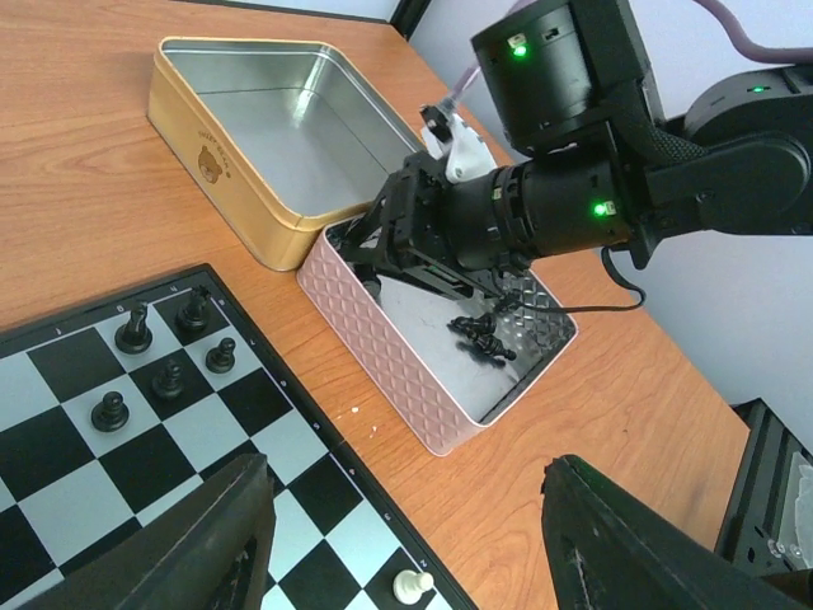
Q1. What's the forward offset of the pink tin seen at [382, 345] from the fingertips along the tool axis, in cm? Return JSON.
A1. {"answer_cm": 21.6}

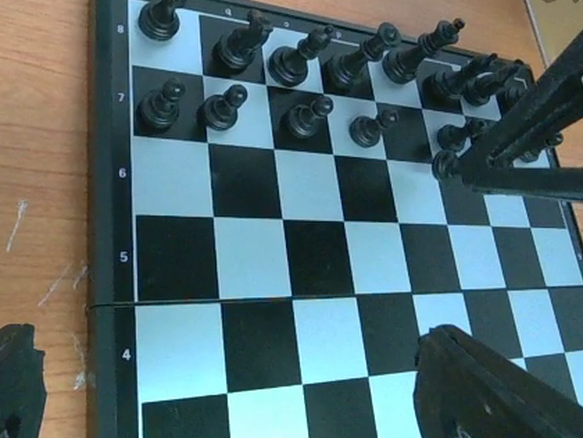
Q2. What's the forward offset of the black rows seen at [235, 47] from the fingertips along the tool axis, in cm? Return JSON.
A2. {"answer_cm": 16.4}

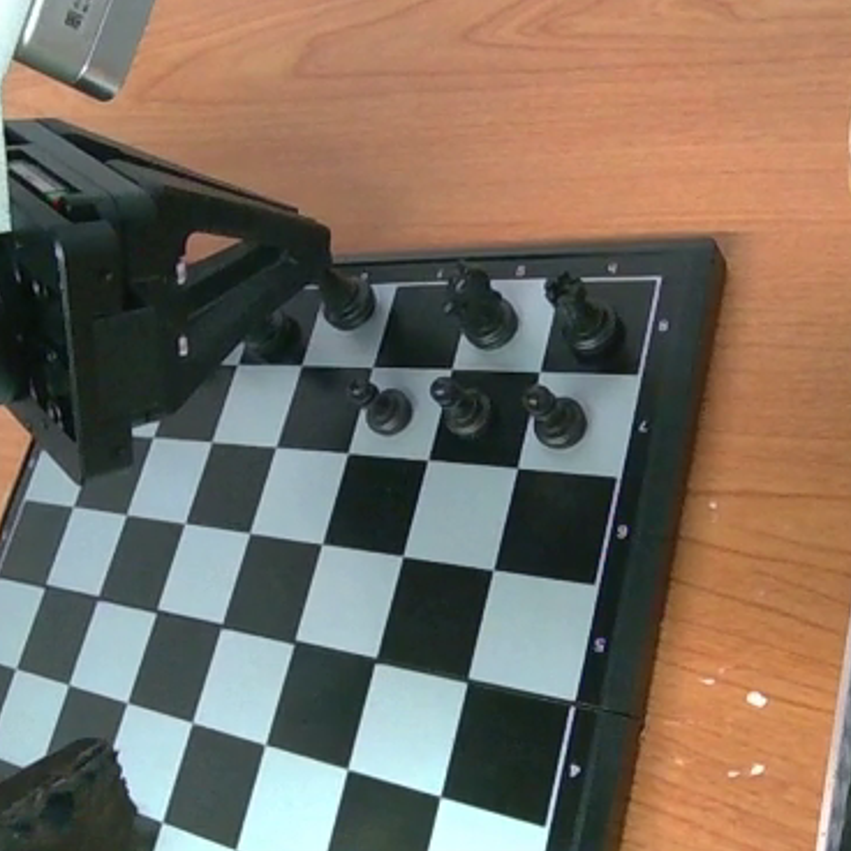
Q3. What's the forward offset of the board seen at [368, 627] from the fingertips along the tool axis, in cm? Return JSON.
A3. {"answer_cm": 15.4}

